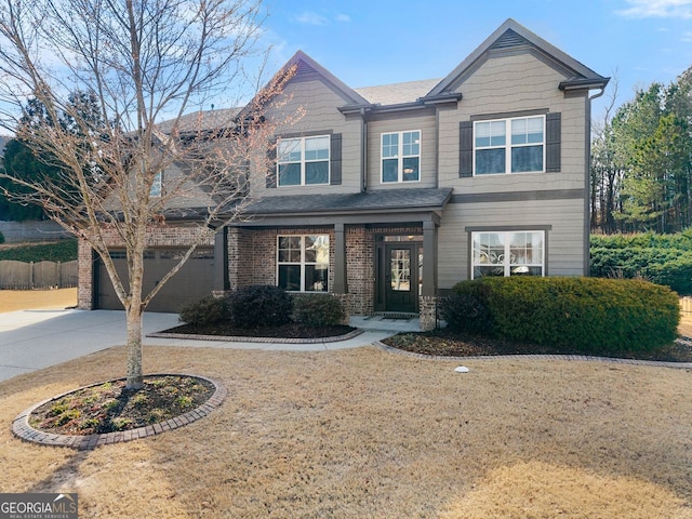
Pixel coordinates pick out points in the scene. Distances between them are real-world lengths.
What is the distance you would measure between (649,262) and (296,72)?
16.0m

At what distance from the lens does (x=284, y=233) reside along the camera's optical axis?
12977 mm

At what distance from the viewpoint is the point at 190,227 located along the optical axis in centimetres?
1288

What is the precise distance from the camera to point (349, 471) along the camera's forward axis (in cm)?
340

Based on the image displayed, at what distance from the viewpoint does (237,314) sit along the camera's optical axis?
988 cm

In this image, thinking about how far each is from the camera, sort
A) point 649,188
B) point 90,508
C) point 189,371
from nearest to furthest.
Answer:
point 90,508
point 189,371
point 649,188

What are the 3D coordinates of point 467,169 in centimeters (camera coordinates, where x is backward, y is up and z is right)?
(-1100, 253, 341)

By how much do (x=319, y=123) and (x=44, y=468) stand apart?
10913mm

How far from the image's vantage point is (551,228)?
10289 millimetres

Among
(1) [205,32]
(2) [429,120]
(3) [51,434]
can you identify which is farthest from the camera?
(2) [429,120]

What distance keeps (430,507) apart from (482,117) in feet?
34.0

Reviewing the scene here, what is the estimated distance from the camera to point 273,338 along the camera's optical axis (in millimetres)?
8945

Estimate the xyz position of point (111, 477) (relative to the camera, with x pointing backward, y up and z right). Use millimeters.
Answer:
(-3348, -1859, -1997)

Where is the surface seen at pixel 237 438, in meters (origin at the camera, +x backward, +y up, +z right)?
(-4.02, -1.83, -1.11)

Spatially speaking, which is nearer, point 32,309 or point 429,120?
point 429,120

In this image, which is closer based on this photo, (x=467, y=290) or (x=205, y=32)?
(x=205, y=32)

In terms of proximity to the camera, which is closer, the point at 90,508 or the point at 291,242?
the point at 90,508

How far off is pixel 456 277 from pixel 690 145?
74.5 feet

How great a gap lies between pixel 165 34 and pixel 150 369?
509 cm

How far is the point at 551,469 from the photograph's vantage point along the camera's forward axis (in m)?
3.44

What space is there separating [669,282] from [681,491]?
53.5 feet

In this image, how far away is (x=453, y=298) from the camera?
9164 mm

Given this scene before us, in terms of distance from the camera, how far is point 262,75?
610 centimetres
